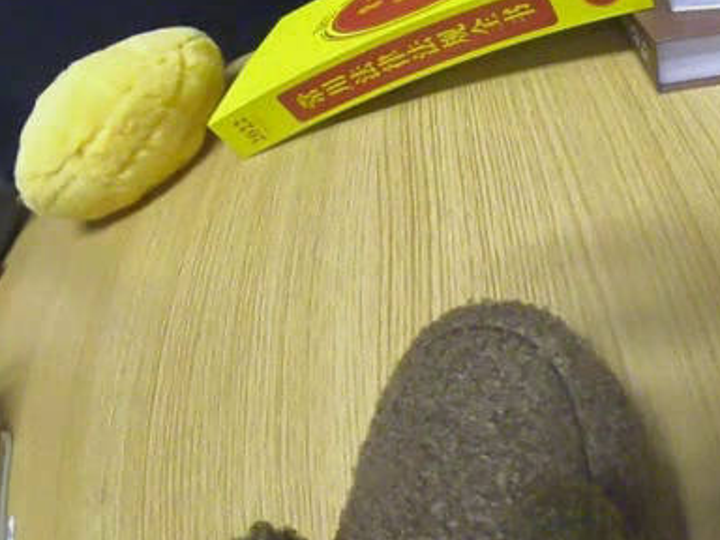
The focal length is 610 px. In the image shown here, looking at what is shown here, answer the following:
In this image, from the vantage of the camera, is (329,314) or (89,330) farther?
(89,330)

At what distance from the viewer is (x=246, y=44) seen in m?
0.624

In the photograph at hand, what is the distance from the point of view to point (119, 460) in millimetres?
284

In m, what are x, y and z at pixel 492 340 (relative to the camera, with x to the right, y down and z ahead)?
(0.031, 0.019, 0.143)

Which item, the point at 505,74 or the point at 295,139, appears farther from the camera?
the point at 295,139

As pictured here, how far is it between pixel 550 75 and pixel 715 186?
0.445 feet

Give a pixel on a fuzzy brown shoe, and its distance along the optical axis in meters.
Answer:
[495,494], 0.109 meters

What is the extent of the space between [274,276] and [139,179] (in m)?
0.179

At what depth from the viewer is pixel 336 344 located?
254mm

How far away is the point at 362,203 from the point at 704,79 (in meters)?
0.181

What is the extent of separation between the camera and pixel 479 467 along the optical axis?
0.116 metres

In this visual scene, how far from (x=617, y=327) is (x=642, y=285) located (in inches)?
0.85

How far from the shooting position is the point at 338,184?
1.084ft

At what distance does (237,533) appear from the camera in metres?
0.218

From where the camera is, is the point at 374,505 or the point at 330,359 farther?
the point at 330,359

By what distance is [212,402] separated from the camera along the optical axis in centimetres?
27.1

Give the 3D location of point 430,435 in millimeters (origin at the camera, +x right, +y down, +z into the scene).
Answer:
(14, 40, 128)

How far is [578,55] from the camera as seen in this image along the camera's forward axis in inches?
12.64
